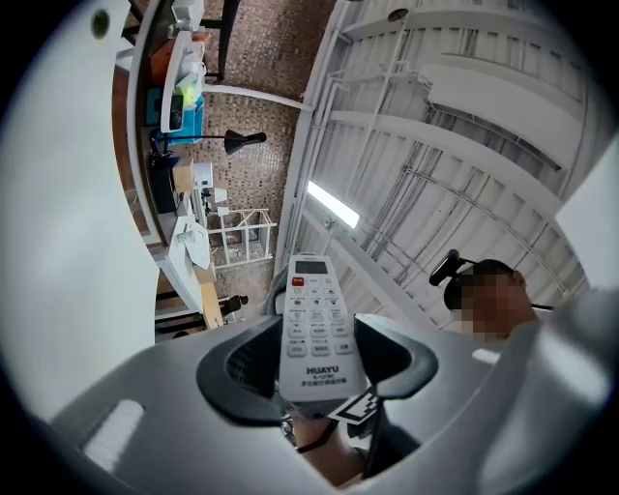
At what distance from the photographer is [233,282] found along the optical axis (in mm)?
3962

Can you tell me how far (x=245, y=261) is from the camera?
2.901m

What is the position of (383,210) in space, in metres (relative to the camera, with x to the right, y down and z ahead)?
(0.990, -0.468, 1.891)

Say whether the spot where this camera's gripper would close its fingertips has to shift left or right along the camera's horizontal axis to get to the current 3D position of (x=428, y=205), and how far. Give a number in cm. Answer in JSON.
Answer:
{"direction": "right", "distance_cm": 133.6}

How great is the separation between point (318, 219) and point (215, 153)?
215.7 centimetres

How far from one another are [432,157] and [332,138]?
1834 mm

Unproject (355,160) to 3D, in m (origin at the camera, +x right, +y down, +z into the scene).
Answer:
(0.691, -1.334, 2.112)

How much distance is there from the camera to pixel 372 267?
201.8cm

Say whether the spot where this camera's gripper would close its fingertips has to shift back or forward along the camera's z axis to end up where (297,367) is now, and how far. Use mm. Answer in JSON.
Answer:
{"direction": "back", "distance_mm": 37}

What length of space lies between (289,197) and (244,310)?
4602 millimetres

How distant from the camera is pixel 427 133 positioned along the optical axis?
0.999m

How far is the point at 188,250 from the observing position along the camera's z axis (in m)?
0.819

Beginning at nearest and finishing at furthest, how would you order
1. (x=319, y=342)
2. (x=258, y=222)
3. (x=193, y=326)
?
(x=319, y=342)
(x=193, y=326)
(x=258, y=222)

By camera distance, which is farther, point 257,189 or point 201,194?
point 257,189

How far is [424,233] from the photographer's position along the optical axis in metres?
1.498

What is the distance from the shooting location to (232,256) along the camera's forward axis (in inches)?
108.54

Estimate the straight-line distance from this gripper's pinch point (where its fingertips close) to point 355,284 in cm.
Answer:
266.7

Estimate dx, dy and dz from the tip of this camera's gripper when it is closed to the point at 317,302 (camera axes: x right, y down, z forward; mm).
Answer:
(-4, -5, 5)

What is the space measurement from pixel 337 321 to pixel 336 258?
112.30 inches

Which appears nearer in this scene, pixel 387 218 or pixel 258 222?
pixel 387 218

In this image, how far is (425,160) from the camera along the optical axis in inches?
51.26

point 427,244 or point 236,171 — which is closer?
point 427,244

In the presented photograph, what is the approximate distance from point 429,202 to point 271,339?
196.5cm

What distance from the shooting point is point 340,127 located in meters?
2.165

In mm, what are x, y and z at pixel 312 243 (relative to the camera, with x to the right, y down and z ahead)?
(11, -15, 3542)

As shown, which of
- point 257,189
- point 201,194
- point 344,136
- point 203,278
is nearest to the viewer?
point 203,278

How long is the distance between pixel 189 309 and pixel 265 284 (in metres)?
4.274
